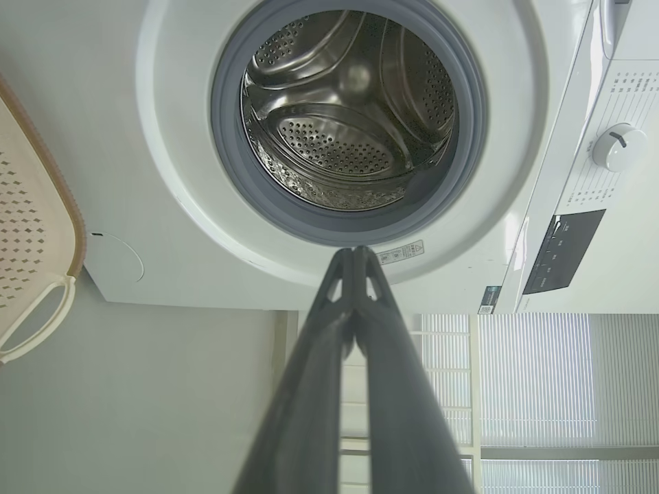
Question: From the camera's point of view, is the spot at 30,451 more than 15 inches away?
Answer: yes

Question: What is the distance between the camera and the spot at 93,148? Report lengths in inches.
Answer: 18.1 inches

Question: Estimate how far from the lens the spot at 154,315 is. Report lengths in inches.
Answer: 33.6 inches

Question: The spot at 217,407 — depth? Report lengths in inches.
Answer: 47.3 inches

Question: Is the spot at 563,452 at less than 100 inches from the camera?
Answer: yes

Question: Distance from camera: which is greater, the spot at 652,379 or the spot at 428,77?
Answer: the spot at 652,379

